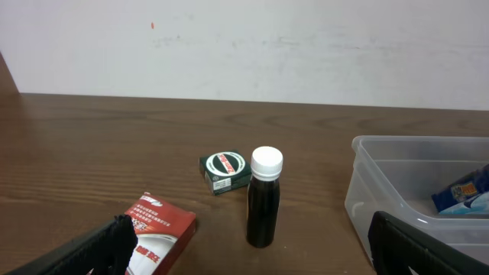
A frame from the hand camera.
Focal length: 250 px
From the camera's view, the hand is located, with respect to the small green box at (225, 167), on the right.
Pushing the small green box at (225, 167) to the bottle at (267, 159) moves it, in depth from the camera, closer
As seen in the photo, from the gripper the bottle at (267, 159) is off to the right.
